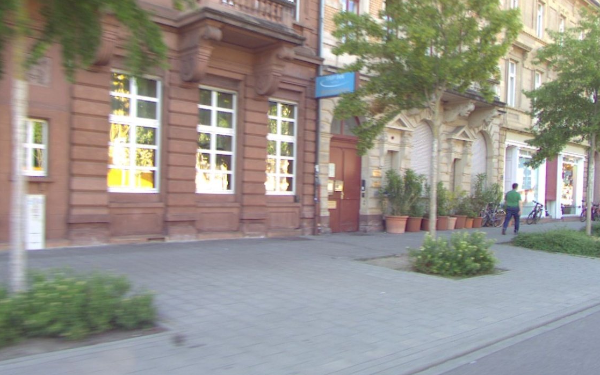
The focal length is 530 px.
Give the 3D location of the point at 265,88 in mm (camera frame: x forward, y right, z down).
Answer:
(13686, -898, -2441)

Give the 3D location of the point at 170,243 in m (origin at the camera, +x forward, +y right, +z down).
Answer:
(11.36, -2.83, 1.17)

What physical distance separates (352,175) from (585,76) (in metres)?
7.43

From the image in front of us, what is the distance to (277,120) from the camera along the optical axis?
49.5 feet

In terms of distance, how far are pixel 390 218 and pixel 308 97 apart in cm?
491

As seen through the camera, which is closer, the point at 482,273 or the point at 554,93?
the point at 482,273

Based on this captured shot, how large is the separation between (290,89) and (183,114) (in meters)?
3.93

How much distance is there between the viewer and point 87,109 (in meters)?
10.6

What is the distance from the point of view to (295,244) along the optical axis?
12.5 metres

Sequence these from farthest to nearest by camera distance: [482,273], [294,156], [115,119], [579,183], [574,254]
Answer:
[579,183]
[294,156]
[574,254]
[115,119]
[482,273]

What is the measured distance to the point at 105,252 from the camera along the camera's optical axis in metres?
9.65

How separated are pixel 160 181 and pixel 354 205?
748cm

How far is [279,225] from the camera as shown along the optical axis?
1493 cm

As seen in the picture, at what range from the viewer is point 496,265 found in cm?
1174

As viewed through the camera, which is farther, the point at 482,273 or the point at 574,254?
the point at 574,254

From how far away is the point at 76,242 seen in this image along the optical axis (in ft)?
34.1

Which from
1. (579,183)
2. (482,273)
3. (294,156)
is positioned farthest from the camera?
(579,183)

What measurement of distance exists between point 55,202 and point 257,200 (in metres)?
5.38

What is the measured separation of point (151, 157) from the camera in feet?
39.5

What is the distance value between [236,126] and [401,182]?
6.35 meters

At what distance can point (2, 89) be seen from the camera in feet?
31.2

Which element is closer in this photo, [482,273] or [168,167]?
[482,273]

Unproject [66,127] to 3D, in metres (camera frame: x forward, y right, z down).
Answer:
(10.40, -4.73, -1.18)
